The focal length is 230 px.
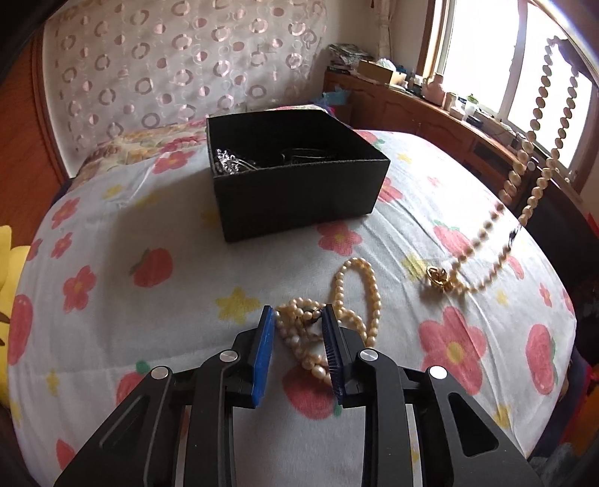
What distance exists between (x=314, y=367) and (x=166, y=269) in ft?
0.384

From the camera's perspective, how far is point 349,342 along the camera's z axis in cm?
8.8

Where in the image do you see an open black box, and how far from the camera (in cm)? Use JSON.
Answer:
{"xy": [300, 198], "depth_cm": 15.3}

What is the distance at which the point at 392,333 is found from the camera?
12.9cm

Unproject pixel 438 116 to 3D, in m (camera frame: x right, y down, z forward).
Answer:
(0.824, -0.821, 0.999)

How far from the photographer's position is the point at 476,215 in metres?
0.228

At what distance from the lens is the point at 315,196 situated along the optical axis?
6.17 inches

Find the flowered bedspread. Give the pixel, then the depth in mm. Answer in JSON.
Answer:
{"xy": [150, 209], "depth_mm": 180}

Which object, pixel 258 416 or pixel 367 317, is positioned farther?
pixel 367 317

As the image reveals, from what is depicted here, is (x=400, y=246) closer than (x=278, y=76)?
Yes

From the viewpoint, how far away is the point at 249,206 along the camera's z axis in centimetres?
14.3

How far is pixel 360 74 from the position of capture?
1379mm

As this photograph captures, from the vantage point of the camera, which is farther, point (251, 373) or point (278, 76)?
point (278, 76)

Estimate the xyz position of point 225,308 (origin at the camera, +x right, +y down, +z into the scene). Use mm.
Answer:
(-44, 32, 131)

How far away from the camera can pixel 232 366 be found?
72 mm

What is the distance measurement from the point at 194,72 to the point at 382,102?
4.776 ft

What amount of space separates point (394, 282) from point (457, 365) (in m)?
0.078

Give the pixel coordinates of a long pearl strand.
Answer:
(539,112)

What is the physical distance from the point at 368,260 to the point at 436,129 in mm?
1399

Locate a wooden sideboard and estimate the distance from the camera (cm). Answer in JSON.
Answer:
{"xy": [431, 108], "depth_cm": 101.6}

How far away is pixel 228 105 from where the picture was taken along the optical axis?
62.88 inches
